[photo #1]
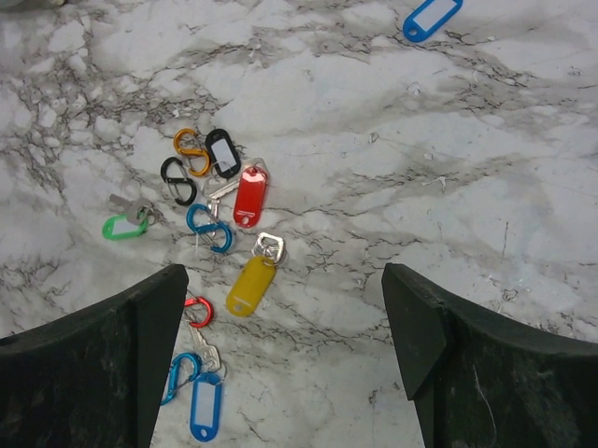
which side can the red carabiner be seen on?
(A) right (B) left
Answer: (B)
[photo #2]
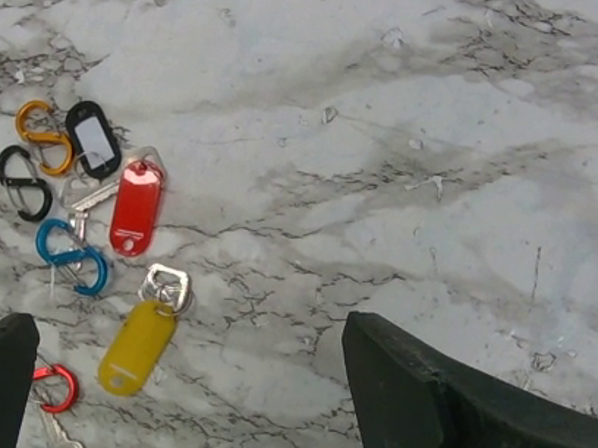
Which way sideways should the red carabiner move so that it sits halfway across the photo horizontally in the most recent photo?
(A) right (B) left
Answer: (A)
